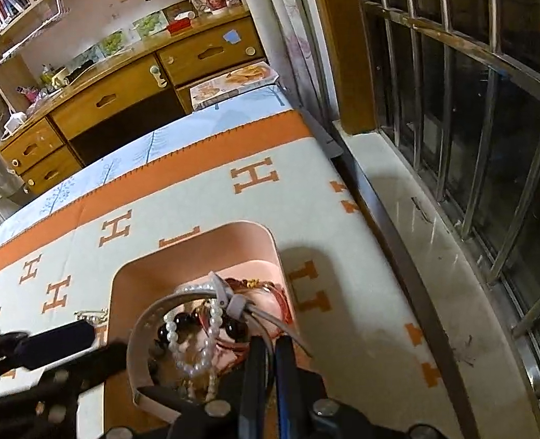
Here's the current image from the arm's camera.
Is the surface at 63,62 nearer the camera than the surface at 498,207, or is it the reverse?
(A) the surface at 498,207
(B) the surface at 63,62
(A)

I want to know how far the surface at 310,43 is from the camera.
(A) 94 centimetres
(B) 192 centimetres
(A)

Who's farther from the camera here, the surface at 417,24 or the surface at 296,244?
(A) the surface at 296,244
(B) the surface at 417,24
(B)

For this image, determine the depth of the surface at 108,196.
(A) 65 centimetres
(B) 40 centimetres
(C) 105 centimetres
(B)

